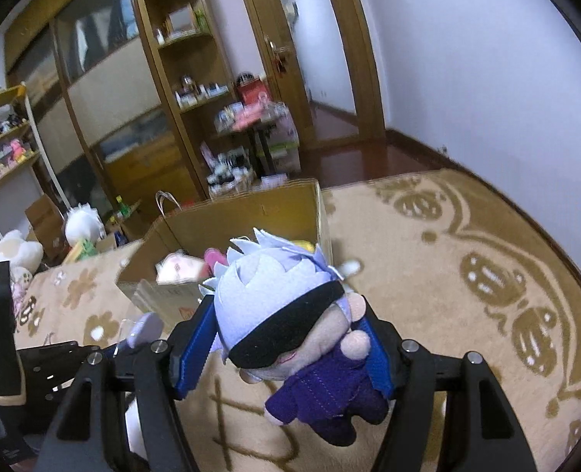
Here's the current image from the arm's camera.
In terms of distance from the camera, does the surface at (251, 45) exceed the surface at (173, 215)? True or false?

True

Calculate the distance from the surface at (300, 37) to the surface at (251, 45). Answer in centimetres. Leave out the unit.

39.6

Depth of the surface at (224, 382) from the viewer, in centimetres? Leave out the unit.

21.9

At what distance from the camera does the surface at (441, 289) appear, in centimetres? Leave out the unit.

23.3

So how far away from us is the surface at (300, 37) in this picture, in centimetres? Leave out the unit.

139.2

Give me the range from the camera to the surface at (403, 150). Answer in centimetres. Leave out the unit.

170.8

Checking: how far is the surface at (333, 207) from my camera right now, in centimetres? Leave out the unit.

41.7

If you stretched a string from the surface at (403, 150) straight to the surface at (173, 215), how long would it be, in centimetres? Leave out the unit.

189.2

